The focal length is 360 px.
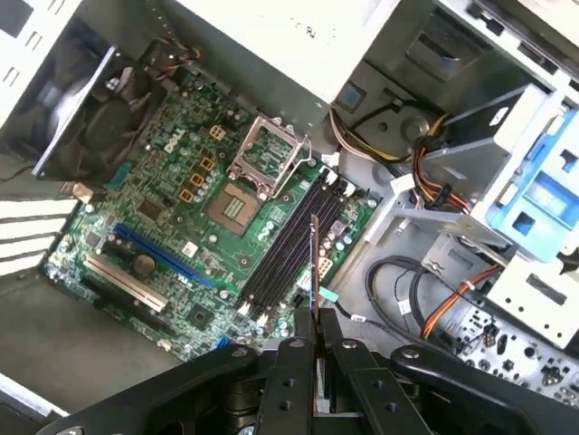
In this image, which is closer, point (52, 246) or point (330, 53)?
point (330, 53)

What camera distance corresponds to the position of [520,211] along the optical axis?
8.06 inches

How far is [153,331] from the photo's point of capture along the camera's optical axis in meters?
0.36

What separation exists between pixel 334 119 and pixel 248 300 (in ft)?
0.63

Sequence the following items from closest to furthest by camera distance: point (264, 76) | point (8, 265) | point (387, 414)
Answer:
point (387, 414)
point (264, 76)
point (8, 265)

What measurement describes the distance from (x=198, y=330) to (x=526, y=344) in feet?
0.98

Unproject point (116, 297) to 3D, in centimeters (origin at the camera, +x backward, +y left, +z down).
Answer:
(-34.9, 17.1, 7.4)

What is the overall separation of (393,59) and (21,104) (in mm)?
287

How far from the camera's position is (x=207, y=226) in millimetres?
354

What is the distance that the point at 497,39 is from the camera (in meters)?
0.20

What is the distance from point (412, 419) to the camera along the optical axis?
0.07 meters

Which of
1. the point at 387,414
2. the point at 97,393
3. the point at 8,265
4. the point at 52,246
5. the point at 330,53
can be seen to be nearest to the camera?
the point at 387,414

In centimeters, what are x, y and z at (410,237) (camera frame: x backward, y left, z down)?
(-37.5, -12.6, 1.7)

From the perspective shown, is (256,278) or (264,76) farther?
(256,278)

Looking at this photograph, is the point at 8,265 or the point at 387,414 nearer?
the point at 387,414

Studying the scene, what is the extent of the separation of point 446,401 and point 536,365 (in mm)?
245

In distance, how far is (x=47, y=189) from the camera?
0.948ft

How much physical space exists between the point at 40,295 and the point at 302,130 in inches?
11.17

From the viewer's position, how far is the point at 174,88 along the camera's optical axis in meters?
0.33

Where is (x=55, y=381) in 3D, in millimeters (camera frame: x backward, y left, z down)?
(-254, 169, 114)

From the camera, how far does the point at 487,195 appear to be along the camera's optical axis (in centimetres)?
20.8

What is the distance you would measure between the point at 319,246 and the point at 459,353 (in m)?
0.18

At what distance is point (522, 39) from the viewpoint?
20.0 cm
